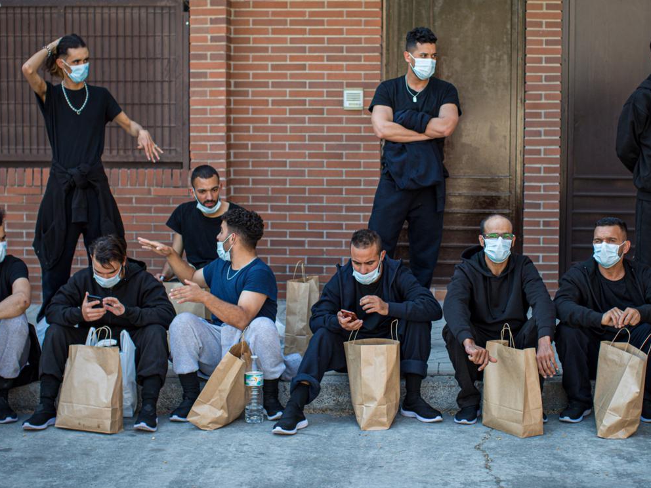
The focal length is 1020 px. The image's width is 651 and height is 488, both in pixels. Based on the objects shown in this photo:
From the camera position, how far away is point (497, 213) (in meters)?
8.27

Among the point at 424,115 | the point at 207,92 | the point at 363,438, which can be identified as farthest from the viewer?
the point at 207,92

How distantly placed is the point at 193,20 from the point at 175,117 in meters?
0.84

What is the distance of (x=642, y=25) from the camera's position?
8.12 m

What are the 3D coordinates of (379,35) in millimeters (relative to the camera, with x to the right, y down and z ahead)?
(440, -1703, 8207)

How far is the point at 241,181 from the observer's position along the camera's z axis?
334 inches

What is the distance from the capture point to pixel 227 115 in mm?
8353

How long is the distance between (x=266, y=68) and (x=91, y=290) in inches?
118

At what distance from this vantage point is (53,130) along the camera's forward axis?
6.88m

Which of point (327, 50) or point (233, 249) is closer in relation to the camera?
point (233, 249)

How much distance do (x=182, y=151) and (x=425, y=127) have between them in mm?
2490

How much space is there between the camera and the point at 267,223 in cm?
847

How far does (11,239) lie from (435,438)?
4.65 meters

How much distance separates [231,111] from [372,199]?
1372 mm

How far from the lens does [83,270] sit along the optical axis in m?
6.18

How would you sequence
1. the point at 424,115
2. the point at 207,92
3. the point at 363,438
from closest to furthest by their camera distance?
the point at 363,438
the point at 424,115
the point at 207,92

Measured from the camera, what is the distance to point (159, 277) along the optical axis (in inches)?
256

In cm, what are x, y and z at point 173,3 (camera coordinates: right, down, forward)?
(-127, -201, 849)

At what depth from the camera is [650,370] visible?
574 cm

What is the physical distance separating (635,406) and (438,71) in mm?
3675

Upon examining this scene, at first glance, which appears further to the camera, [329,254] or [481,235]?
[329,254]

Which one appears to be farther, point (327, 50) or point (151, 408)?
point (327, 50)

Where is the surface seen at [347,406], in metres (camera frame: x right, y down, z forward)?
(0.14, 0.99, 6.24)
